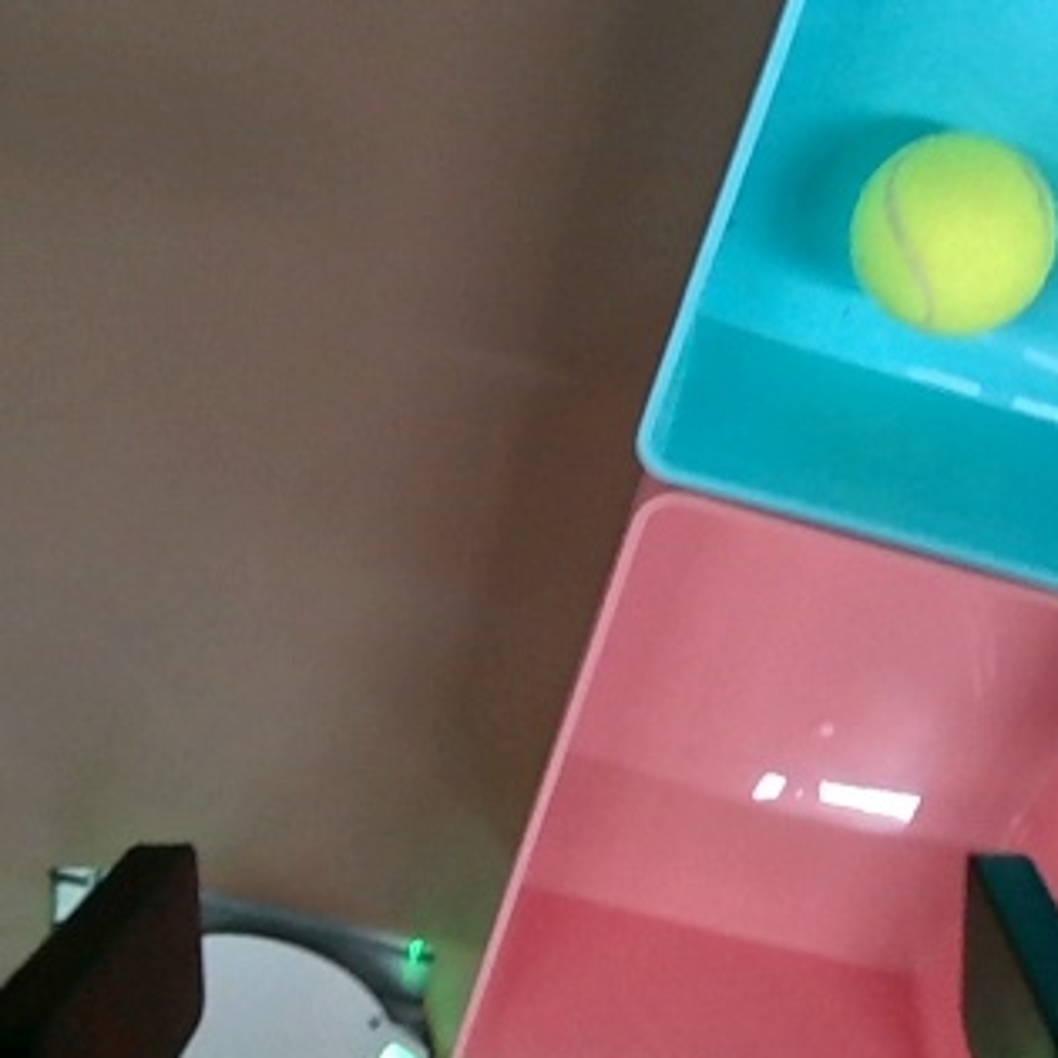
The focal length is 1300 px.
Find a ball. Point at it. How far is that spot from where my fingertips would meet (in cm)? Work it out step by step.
Where the fingertips would meet: pixel (594, 881), depth ≈ 16.4 cm
Ball: pixel (955, 233), depth ≈ 40.1 cm
Ahead = object depth - fingertip depth = 40.1 - 16.4 = 23.7 cm
Right of the fingertips ≈ 9.6 cm
Down from the fingertips ≈ -11.4 cm
Total distance = √(ahead² + right² + down²) = √(23.7² + 9.6² + (-11.4)²) = 28.0 cm
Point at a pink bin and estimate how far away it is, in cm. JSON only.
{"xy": [707, 757], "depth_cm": 58.9}
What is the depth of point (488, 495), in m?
0.528
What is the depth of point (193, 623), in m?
0.568
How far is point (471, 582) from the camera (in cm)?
54.9
